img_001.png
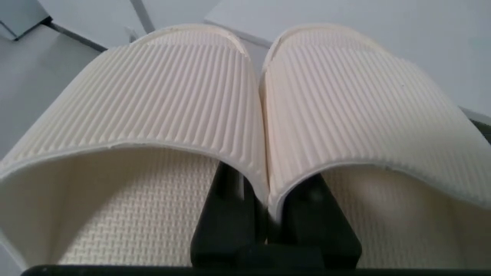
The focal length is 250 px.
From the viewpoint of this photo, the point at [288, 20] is 36 cm away.
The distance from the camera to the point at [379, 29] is 33 cm.
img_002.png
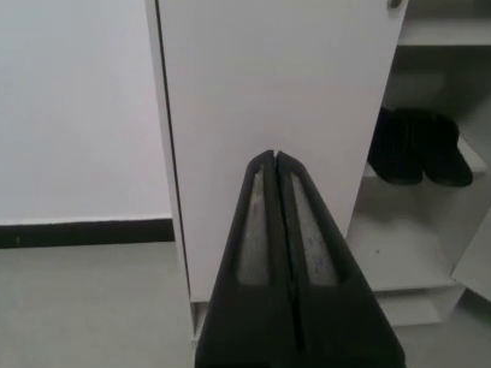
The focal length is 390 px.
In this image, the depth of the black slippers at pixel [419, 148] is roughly 63 cm.
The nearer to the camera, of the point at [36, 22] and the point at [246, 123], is the point at [246, 123].
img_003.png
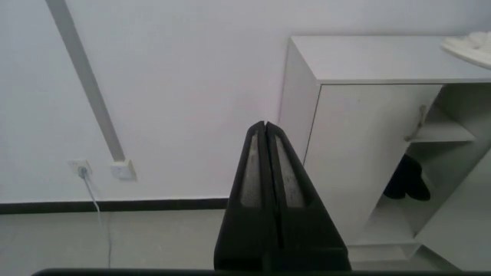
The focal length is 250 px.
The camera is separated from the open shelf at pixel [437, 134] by 67 cm.
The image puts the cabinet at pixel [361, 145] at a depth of 55 cm.
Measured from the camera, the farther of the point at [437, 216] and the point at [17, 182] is the point at [17, 182].
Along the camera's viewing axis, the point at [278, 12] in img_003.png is 63 cm out.
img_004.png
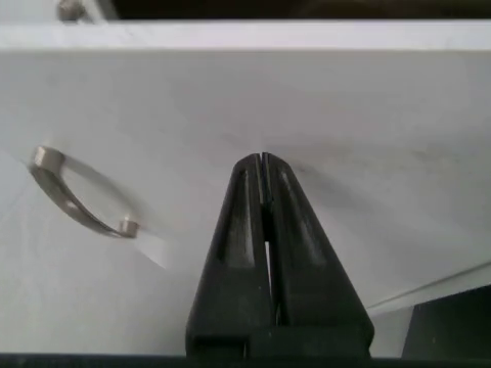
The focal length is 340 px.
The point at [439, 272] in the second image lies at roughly 72 cm from the camera.
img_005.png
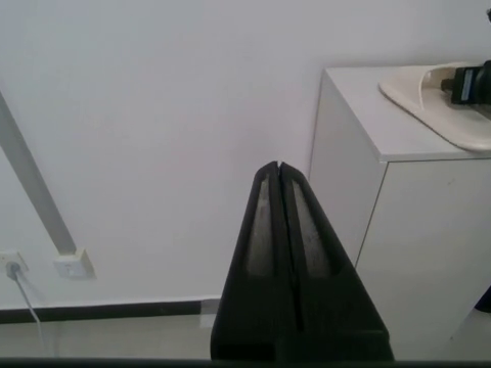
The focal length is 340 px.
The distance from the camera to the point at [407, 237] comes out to 42 cm.
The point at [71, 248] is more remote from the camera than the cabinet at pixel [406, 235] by 38 cm.
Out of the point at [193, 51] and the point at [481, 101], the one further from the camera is the point at [193, 51].
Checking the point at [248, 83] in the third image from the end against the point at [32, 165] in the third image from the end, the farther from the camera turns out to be the point at [32, 165] in the third image from the end.
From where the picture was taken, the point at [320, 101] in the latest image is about 59 cm away.
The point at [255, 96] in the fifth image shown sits 59 cm from the camera.
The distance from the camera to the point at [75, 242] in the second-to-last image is 92 cm.
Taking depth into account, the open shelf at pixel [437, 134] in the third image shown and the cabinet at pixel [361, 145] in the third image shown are 28 cm apart.
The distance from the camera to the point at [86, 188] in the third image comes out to 100 cm.
